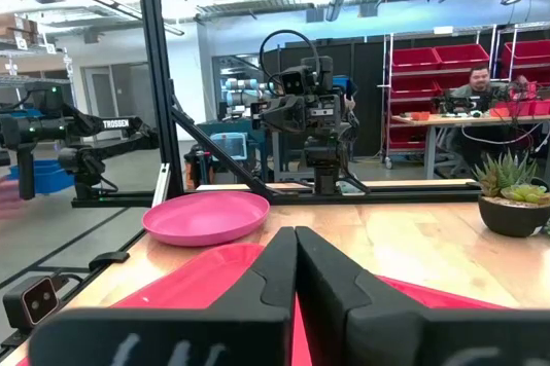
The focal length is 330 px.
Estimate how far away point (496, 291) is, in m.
0.408
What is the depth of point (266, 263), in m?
0.077
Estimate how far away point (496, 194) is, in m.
0.560
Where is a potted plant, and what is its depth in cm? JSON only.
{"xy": [516, 202], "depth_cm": 52.4}
